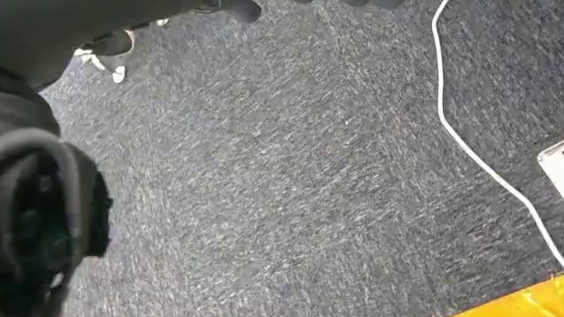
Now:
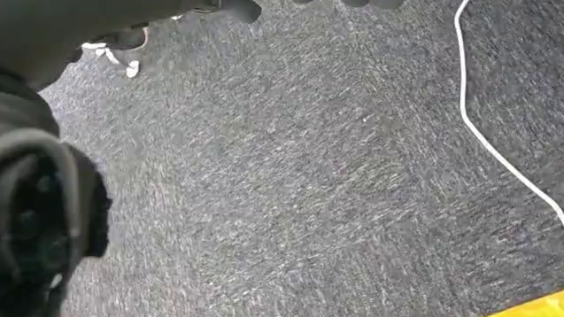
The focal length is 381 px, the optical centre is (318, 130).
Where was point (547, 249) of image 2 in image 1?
[521, 245]
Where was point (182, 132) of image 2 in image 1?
[169, 137]
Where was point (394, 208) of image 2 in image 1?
[376, 208]
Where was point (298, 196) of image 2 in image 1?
[283, 198]
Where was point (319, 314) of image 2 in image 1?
[304, 314]
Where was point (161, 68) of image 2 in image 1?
[147, 73]
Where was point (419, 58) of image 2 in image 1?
[398, 62]
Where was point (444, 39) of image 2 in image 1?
[422, 43]
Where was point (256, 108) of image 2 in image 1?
[241, 112]
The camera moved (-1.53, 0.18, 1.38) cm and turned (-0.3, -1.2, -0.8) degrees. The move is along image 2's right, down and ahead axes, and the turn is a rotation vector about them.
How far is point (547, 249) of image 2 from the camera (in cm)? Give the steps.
Same point in image 1: (521, 245)
Lens distortion: small
Corrected for the turn = (521, 245) rotated by (0.3, 1.2, 0.8) degrees = (529, 247)
Parallax in x = 529 - 547 = -18 px
Pixels from centre = 529 - 318 = 211 px
Depth = (focal length * move right - pixels from centre * move ahead) / parallax = (381 * (-1.53) - 211 * 1.38) / (-18) = (-582.93 - 291.18) / (-18) = -874.11 / (-18) = 48.6 cm
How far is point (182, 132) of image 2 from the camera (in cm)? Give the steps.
Same point in image 1: (169, 137)
Lens distortion: small
Corrected for the turn = (169, 137) rotated by (0.3, 1.2, 0.8) degrees = (178, 133)
Parallax in x = 178 - 182 = -4 px, too small to triangulate
Depth by eye ≈ 90.6 cm
